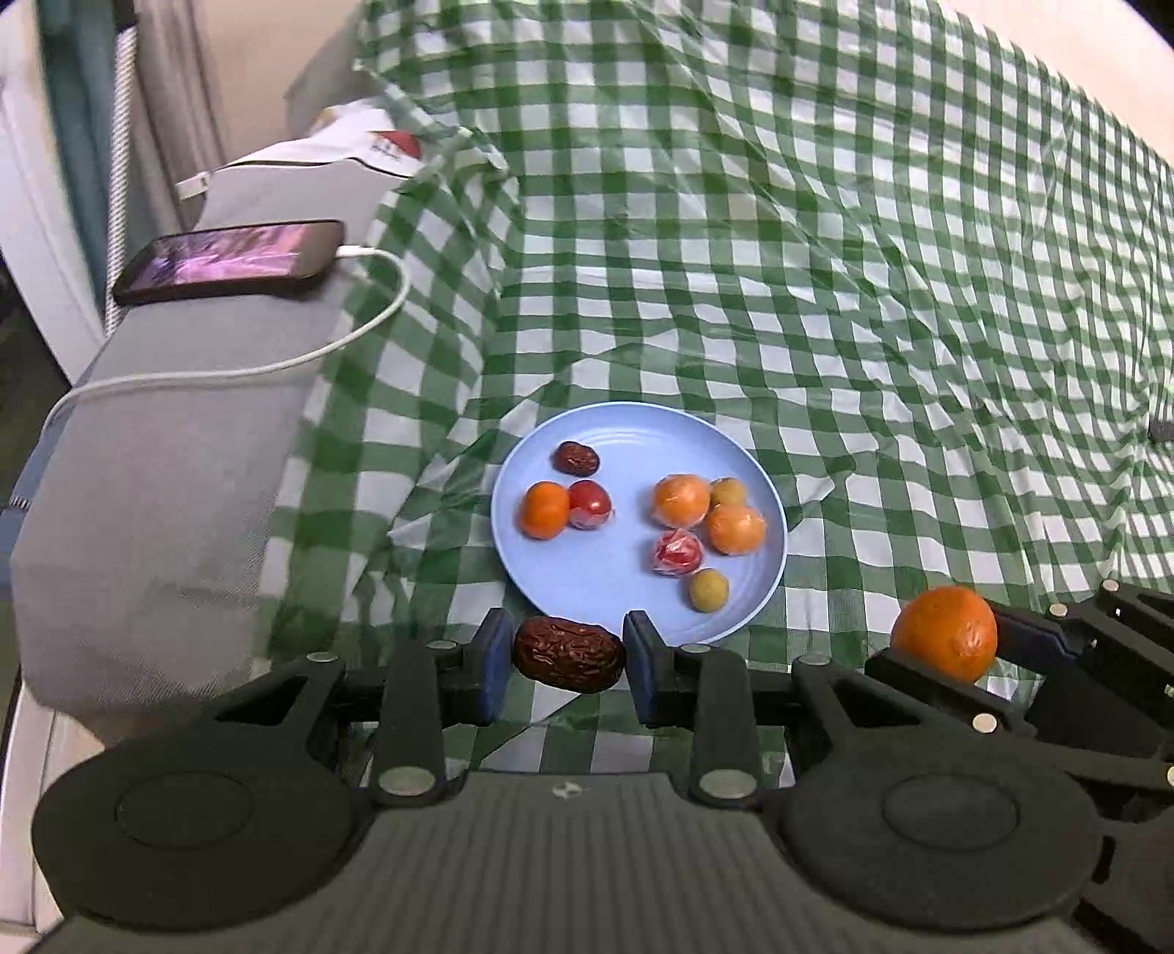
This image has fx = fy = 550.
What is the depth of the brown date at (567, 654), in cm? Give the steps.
Real size ≈ 1.8 cm
Edge pixels: (561, 689), (574, 622)
Size in pixels = √((574 - 561)² + (689 - 622)²) = 68 px
Depth = focal length · real size / size in pixels = 550 · 1.8 / 68 = 14.6 cm
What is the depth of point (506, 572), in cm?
34.0
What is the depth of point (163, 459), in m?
0.199
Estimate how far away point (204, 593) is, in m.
0.180
